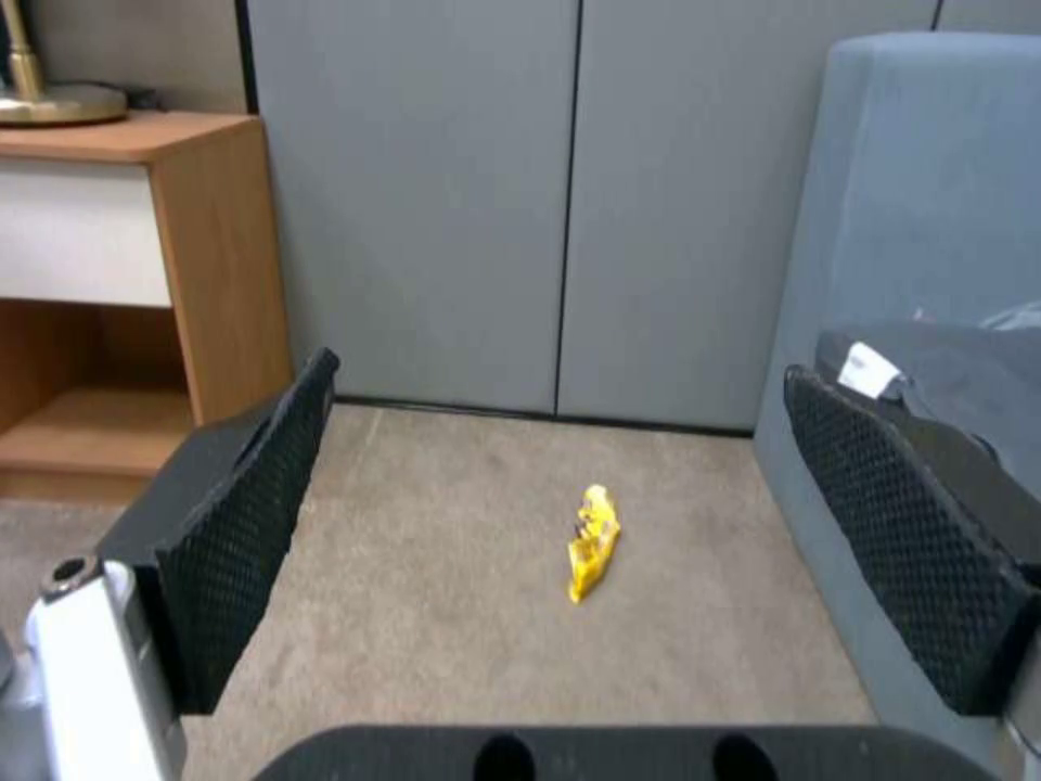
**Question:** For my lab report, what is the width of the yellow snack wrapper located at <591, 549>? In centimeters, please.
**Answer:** Best guess: 5.9 cm.

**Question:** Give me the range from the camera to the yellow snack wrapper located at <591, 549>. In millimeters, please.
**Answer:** I'd say 776 mm.

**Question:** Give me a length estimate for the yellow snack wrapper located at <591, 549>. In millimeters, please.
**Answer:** 175 mm or so.

